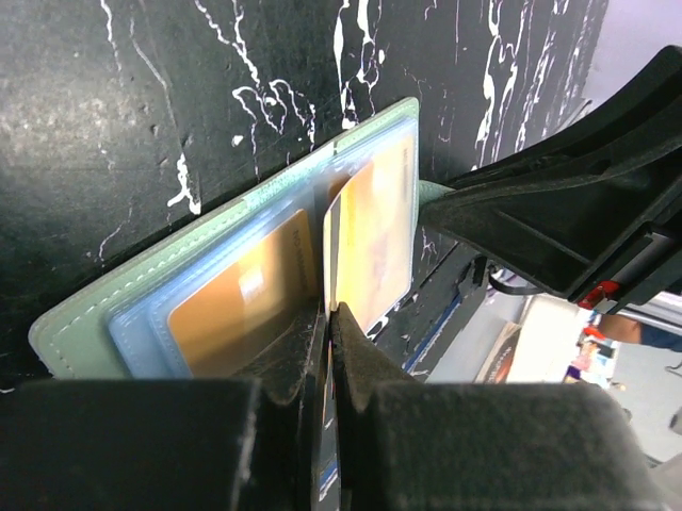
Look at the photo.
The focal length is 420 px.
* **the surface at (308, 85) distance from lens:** 125 mm
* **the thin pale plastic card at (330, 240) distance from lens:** 143 mm
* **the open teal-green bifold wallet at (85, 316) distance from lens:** 88 mm
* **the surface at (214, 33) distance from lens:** 95 mm
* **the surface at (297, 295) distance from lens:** 143 mm
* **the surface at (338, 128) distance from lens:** 143 mm
